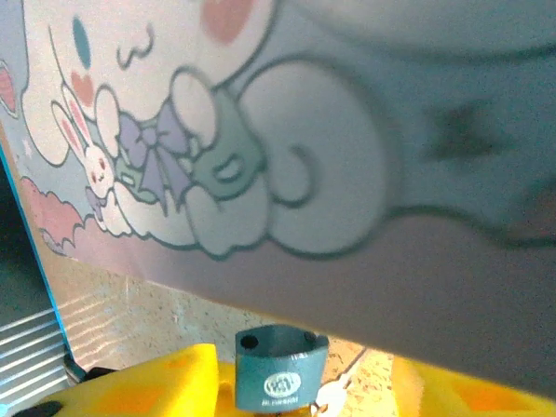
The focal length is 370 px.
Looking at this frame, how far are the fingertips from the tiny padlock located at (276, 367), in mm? 8 millimetres
